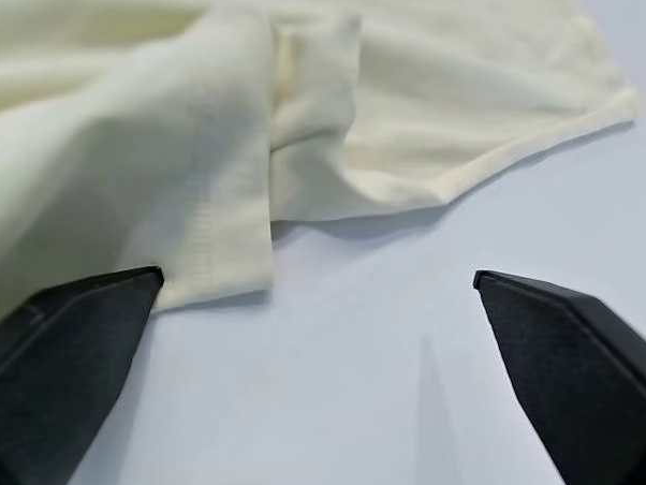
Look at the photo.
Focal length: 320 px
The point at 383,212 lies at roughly 12.7 cm from the camera.
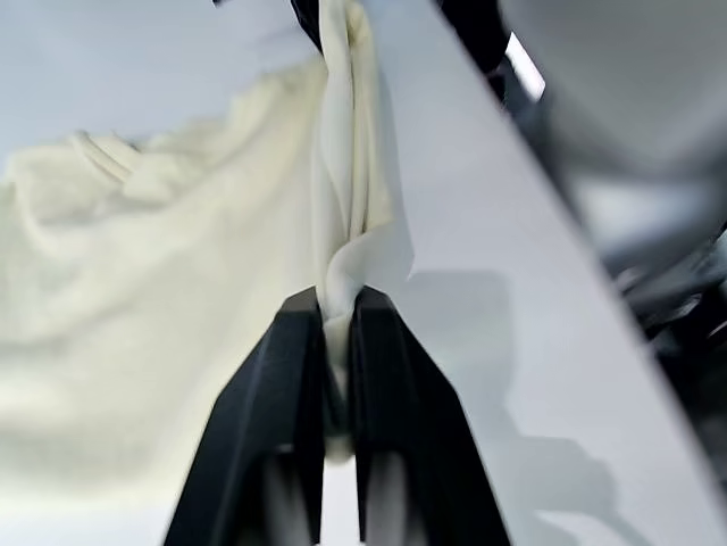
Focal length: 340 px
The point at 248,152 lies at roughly 19.7 cm from the camera.
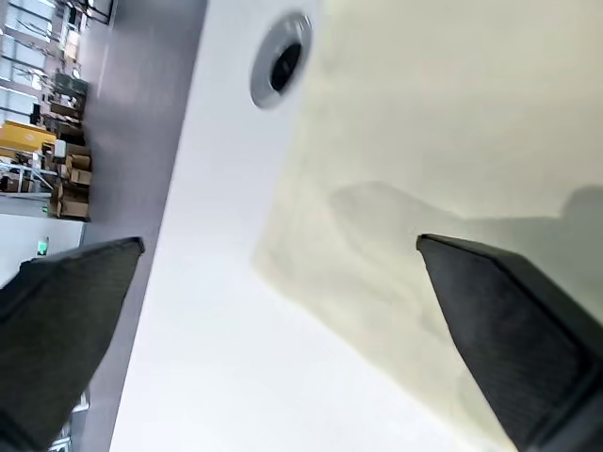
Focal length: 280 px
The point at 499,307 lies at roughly 6.1 cm from the camera.
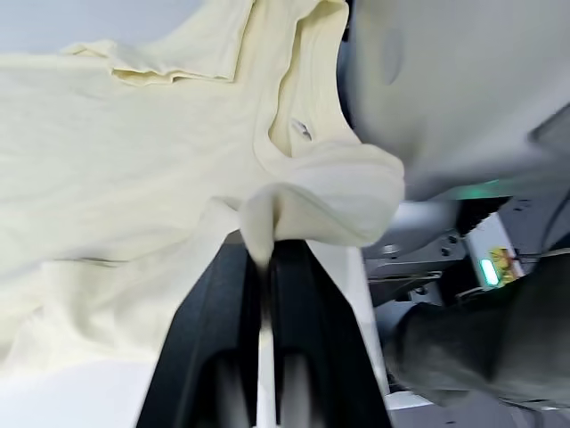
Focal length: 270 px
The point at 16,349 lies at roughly 16.9 cm from the camera.
